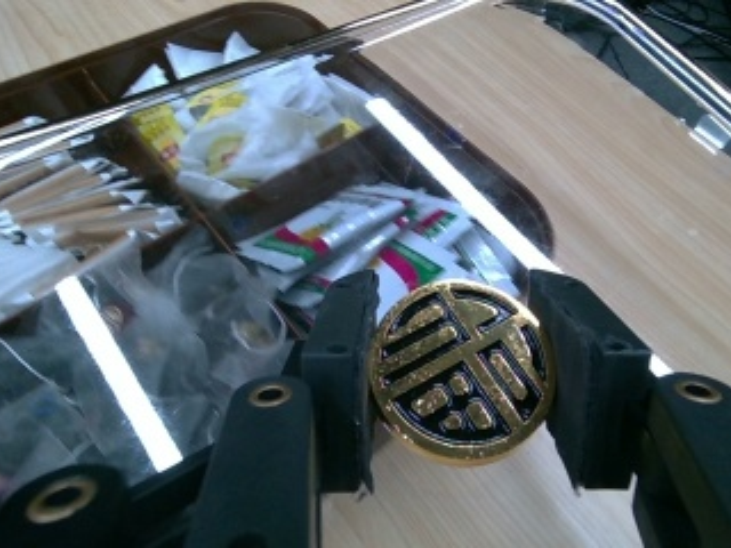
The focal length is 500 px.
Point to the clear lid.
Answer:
[615,149]

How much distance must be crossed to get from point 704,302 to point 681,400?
0.266 metres

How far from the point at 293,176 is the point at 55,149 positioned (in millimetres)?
128

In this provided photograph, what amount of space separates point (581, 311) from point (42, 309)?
0.694 ft

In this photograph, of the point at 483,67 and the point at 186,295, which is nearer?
the point at 186,295

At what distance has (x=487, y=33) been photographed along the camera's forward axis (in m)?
0.411

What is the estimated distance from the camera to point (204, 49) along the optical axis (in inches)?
12.30

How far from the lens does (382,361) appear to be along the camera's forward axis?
0.289ft

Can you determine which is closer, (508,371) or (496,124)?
(508,371)

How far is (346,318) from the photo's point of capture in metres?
0.084

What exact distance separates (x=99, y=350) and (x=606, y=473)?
0.189 m

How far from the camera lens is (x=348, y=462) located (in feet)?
0.245

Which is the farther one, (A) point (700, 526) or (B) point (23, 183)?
(B) point (23, 183)

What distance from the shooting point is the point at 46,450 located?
7.17 inches

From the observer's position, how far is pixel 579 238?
29.9cm

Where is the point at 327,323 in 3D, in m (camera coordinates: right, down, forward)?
(-0.006, 0.008, 0.083)

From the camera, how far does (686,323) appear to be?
10.56 inches

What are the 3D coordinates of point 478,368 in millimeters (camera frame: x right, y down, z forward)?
(20, 17, 85)
